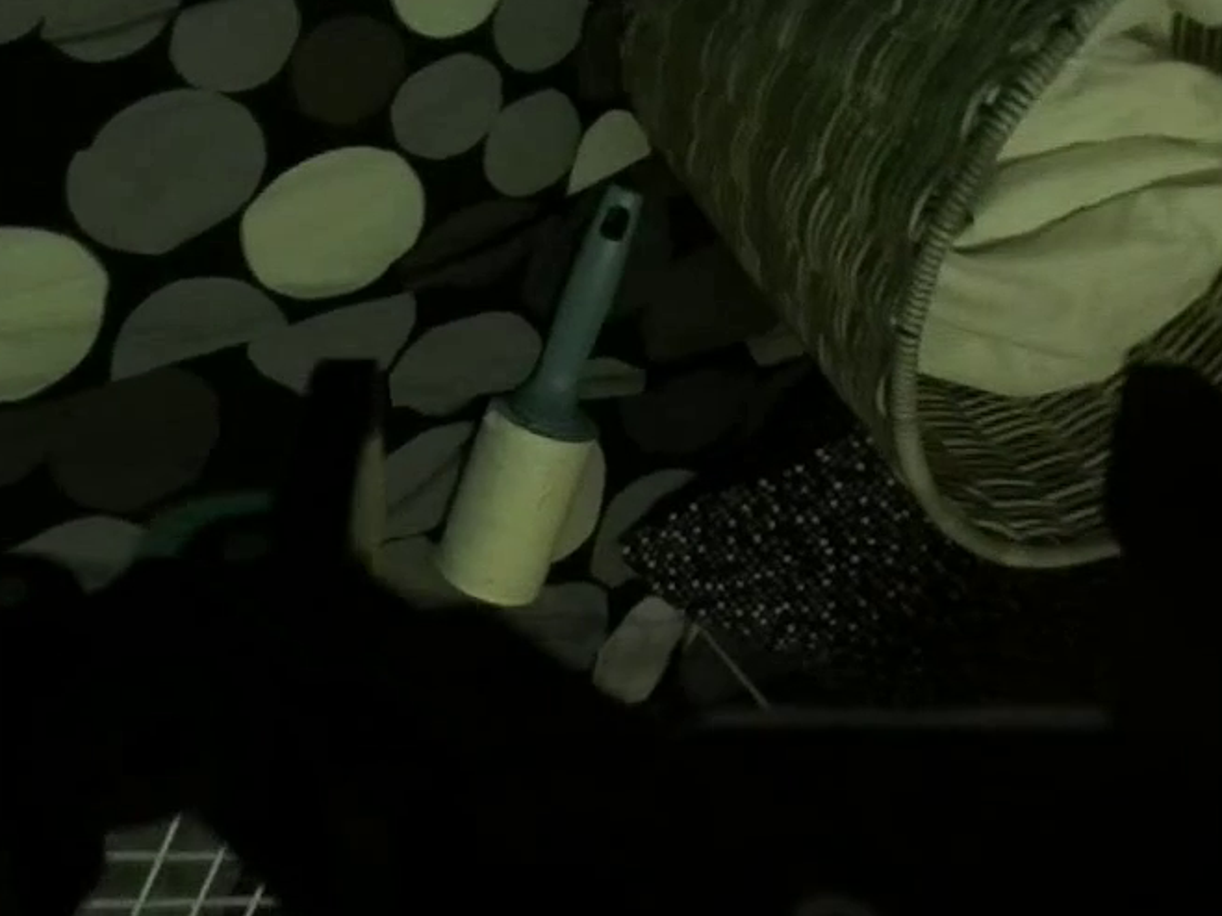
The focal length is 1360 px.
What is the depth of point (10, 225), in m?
0.599
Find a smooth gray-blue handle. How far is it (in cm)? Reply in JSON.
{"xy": [546, 407], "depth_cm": 73.1}
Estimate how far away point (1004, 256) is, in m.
0.539
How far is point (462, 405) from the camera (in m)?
0.731
